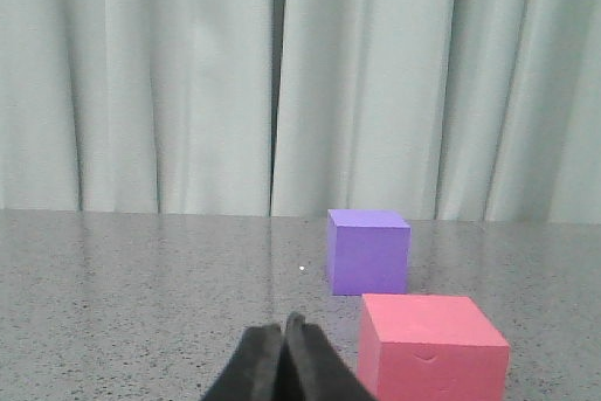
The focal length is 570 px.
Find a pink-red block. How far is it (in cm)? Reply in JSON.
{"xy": [433, 354], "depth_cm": 26.9}
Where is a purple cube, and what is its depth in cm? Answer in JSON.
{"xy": [367, 241], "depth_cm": 46.9}
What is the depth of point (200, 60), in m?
0.696
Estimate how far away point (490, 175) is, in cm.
72.7
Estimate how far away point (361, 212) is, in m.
0.523
